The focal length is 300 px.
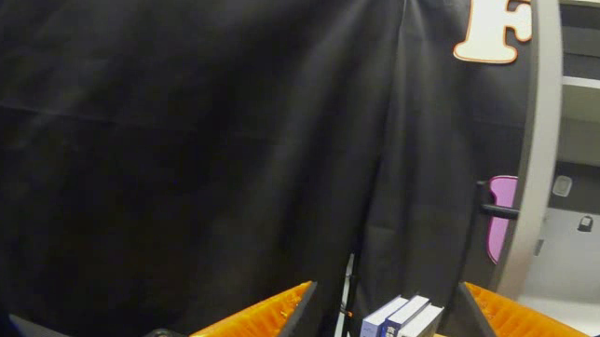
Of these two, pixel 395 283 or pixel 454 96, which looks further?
pixel 395 283

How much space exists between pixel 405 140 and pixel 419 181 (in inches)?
5.66

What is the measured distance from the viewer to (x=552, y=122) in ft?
0.394

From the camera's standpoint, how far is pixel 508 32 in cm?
57.7

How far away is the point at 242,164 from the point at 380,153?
44.9cm

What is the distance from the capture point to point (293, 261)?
655 mm

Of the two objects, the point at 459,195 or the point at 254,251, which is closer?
the point at 254,251

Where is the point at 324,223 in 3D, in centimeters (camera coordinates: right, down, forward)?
(5.6, 15.3, 71.7)

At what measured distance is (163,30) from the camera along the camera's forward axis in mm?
375

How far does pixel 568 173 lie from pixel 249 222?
2.191ft

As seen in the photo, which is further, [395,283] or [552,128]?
[395,283]

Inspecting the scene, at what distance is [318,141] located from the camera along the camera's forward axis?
651 millimetres

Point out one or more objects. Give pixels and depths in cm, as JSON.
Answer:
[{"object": "black cloth wall", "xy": [187, 125], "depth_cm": 44.8}]

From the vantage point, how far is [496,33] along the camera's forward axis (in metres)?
0.598

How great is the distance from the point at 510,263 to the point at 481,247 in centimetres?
67.1

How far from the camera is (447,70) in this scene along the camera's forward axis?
0.718 metres

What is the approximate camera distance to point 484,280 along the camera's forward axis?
66.0 cm

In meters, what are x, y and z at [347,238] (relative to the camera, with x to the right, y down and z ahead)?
(0.120, 0.217, 0.783)
